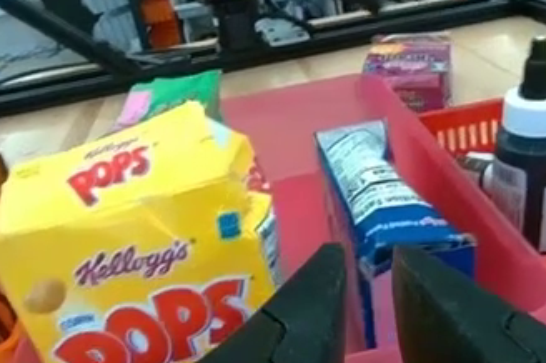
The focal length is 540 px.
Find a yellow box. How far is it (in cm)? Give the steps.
Position in the image: (153, 268)
Opposite edges: (11, 299), (272, 204)
Apparent size = √((272 - 11)² + (299 - 204)²) = 278 px
Real size ≈ 7.0 cm
Distance = focal length × real size / apparent size = 540 × 7.0 / 278 = 13.6 cm
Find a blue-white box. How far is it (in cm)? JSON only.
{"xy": [380, 202], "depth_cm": 20.5}
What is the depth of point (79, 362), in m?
0.146
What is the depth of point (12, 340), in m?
0.187
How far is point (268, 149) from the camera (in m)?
0.394
